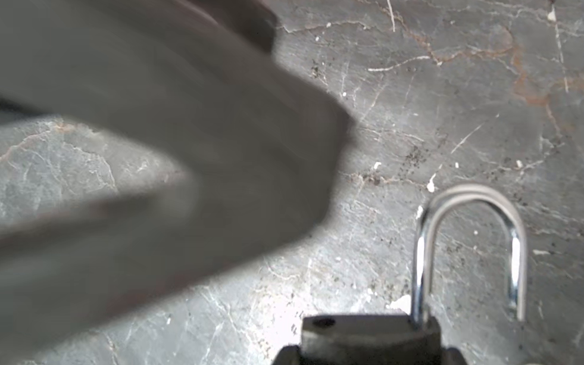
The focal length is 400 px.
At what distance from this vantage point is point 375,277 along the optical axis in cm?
18.6

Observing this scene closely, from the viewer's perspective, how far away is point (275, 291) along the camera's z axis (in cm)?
21.0

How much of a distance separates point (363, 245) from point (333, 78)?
84mm

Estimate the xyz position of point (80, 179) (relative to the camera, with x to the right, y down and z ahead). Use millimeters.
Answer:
(-132, -4, 290)

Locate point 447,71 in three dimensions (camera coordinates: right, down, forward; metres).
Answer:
(0.076, -0.051, 0.182)

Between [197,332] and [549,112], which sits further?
[197,332]

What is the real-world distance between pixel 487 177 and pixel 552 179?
0.027m

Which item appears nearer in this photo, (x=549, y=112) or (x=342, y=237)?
(x=549, y=112)

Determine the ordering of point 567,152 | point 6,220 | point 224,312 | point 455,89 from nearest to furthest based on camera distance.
point 567,152 < point 455,89 < point 224,312 < point 6,220

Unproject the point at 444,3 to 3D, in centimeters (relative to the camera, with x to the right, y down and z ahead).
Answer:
(7.8, -8.6, 18.7)

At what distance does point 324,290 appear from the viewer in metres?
0.198

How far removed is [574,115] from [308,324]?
0.142 m

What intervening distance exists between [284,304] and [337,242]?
0.039 metres

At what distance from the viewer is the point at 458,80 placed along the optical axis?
179 mm

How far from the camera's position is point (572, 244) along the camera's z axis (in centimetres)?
14.8

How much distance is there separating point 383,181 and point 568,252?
0.084m

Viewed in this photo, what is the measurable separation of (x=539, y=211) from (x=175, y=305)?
18.9 cm

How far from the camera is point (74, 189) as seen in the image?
290mm

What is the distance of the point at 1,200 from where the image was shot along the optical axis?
0.322 meters

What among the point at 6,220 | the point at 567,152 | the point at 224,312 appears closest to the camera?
the point at 567,152

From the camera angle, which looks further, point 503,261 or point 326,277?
point 326,277

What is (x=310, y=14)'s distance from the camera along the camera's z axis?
0.739ft

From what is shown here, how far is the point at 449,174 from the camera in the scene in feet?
0.576
